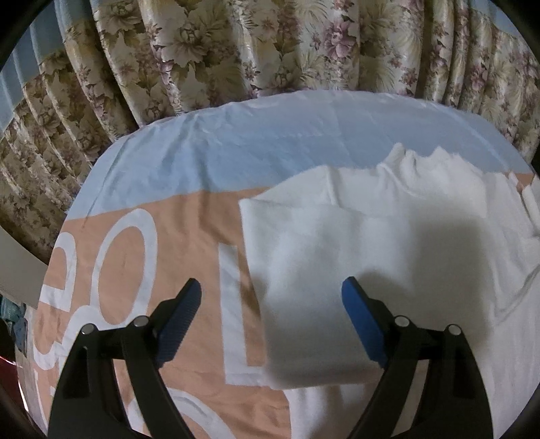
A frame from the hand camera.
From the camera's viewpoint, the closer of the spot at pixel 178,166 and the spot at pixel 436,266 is the spot at pixel 436,266.
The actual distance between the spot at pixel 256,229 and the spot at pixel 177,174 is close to 0.14m.
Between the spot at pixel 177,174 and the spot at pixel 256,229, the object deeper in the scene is the spot at pixel 177,174.
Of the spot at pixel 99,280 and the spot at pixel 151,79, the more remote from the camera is the spot at pixel 151,79.
